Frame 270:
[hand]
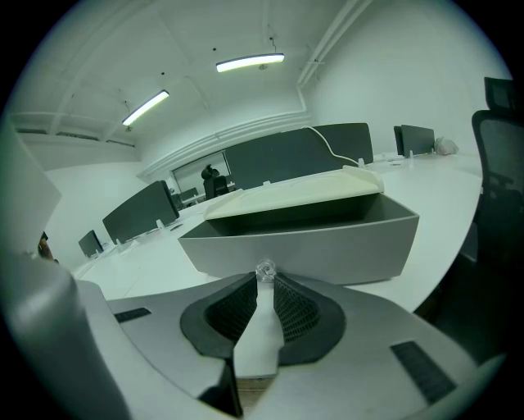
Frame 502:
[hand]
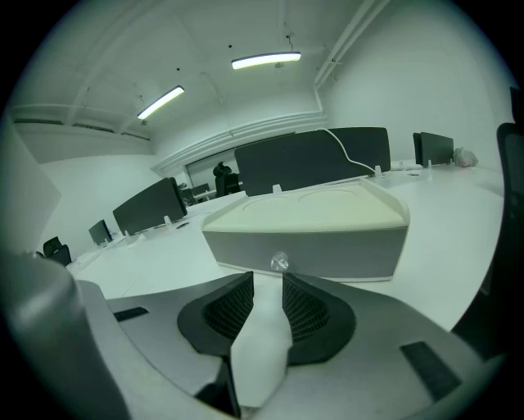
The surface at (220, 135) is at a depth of 2.63 metres.
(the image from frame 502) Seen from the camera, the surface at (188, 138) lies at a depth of 2.92 metres.
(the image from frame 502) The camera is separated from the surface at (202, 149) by 3.05 metres.
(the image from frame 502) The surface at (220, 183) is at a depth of 1.50 metres.
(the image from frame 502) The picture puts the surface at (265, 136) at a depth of 3.19 metres.
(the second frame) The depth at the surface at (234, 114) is 2.73 metres.
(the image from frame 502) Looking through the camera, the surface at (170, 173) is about 3.38 metres away.
